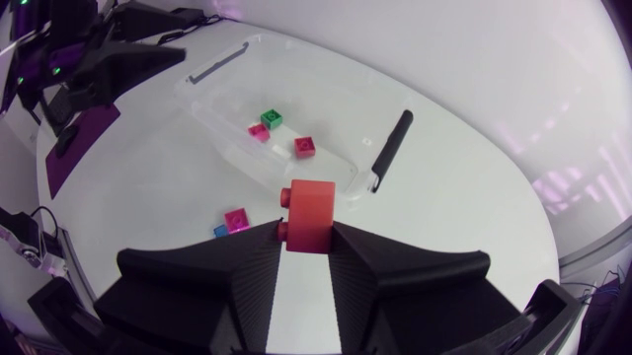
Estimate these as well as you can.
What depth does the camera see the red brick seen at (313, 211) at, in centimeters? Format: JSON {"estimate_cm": 10.1}
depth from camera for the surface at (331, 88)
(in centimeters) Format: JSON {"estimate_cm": 32.6}
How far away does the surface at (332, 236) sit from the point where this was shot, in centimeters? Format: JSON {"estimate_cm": 9.8}
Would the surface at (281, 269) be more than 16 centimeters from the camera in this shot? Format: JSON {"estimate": true}
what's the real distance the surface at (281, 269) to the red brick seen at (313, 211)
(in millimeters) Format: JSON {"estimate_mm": 252}
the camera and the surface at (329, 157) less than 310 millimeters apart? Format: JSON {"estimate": false}
